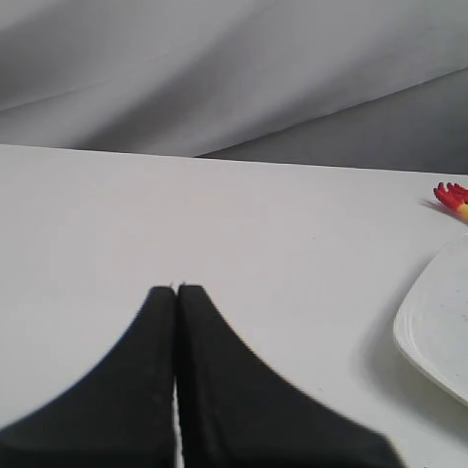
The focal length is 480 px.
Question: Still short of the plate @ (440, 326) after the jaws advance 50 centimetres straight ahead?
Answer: no

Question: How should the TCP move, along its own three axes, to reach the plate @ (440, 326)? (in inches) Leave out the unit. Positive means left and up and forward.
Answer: (-8.3, -5.9, 9.1)

